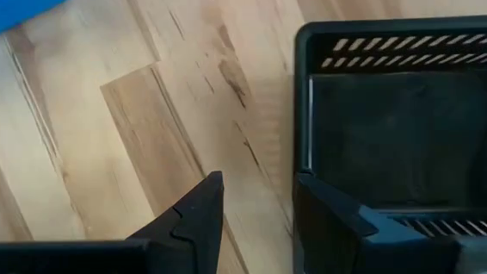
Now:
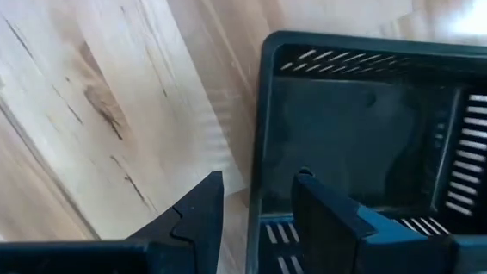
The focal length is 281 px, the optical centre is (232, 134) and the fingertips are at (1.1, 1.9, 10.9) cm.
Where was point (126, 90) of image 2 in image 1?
[252, 63]
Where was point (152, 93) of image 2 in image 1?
[274, 66]
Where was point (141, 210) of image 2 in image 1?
[255, 174]
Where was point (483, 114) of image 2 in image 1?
out of view
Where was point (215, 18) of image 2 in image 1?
[334, 3]
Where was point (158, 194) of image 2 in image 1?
[272, 161]
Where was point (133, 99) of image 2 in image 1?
[257, 71]
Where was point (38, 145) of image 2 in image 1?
[178, 110]
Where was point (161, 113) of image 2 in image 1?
[280, 84]
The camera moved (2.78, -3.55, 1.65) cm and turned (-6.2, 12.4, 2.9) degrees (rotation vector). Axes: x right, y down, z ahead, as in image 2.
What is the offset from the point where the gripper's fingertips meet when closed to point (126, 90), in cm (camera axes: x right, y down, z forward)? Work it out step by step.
Same point in image 1: (252, 63)
Lens distortion: small
Without the rotation = (252, 63) rotated by (6.2, -12.4, -2.9) degrees = (186, 29)
Parallax in y = 29 - 90 = -61 px
Pixels from centre = 29 - 134 = -105 px
Depth = (focal length · move down - pixels from centre · move ahead) / parallax = (281 · (-3.55) - (-105) · 1.65) / (-61) = (-997.55 - (-173.25)) / (-61) = -824.3 / (-61) = 13.5 cm
Right of the camera = (x - centre x) · depth / focal length = (126 - 232) · 13.5 / 281 = -5.1 cm
Down from the camera = (y - centre y) · depth / focal length = (90 - 134) · 13.5 / 281 = -2.1 cm
Offset = (right, down, depth) - fingertips = (-5.1, -2.1, 13.5) - (1.1, 1.9, 10.9) = (-6.2, -4.0, 2.6) cm
Would closing now pinch that exact spot? no
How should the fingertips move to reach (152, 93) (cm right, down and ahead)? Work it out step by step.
Same point in image 1: (274, 66)
Lens distortion: small
Without the rotation = (274, 66) rotated by (6.2, -12.4, -2.9) degrees = (209, 33)
Parallax in y = 33 - 93 = -60 px
Pixels from centre = 33 - 134 = -101 px
Depth = (focal length · move down - pixels from centre · move ahead) / parallax = (281 · (-3.55) - (-101) · 1.65) / (-60) = (-997.55 - (-166.65)) / (-60) = -830.9 / (-60) = 13.8 cm
Right of the camera = (x - centre x) · depth / focal length = (152 - 232) · 13.8 / 281 = -3.9 cm
Down from the camera = (y - centre y) · depth / focal length = (93 - 134) · 13.8 / 281 = -2.0 cm
Offset = (right, down, depth) - fingertips = (-3.9, -2.0, 13.8) - (1.1, 1.9, 10.9) = (-5.0, -3.9, 2.9) cm
Would closing now pinch that exact spot? no
